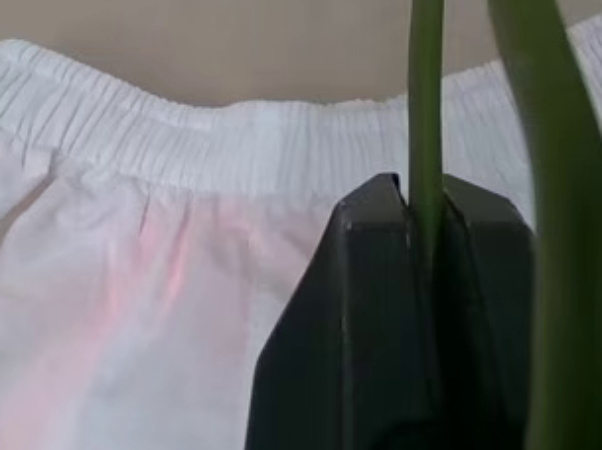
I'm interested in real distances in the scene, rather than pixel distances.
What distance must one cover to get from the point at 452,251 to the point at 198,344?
4.58 inches

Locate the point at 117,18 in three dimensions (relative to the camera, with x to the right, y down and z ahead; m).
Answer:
(-0.061, -0.068, 0.249)

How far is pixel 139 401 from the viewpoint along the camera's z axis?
17.8cm

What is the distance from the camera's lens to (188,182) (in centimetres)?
20.7

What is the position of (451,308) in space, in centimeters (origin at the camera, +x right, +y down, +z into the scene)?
(1.4, 0.8, 7.3)

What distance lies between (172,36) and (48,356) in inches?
4.32

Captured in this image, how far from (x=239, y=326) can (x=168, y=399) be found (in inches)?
0.89

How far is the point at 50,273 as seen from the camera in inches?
7.55

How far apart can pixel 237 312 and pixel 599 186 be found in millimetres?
131

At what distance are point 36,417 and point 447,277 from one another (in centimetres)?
13.5

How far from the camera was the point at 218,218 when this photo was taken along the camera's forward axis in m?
0.20

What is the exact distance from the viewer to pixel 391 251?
0.07m

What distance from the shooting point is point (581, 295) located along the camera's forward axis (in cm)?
6.2

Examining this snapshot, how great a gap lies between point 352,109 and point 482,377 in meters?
0.15

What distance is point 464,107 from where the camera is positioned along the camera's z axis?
20.6 cm

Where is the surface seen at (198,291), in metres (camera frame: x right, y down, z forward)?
(-0.025, 0.016, 0.186)

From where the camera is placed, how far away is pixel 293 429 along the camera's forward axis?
63mm

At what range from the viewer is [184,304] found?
0.18 meters
